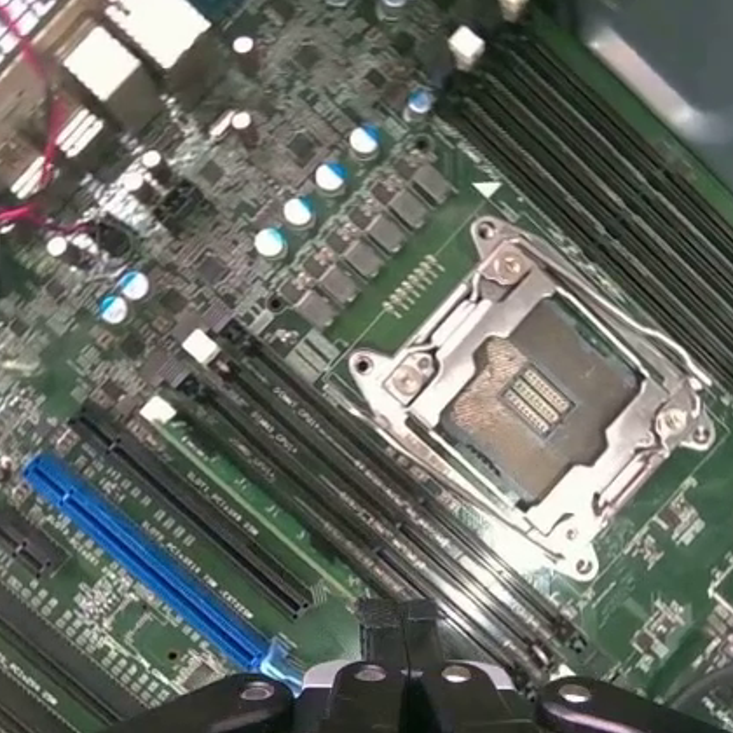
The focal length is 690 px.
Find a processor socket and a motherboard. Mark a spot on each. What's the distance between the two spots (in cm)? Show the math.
Processor socket: at (533, 393), depth ~ 21.4 cm
Motherboard: at (393, 315), depth ~ 21.3 cm
Offset across the image ~ 5.0 cm
Depth offset = 21.4 - 21.3 = 0.1 cm
Total distance = sqrt(offset across the image**2 + depth offset**2) = sqrt(5.0**2 + 0.1**2) = 5.0 cm
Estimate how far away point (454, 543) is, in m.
0.21
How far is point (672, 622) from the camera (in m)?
0.22
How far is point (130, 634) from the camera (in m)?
0.21
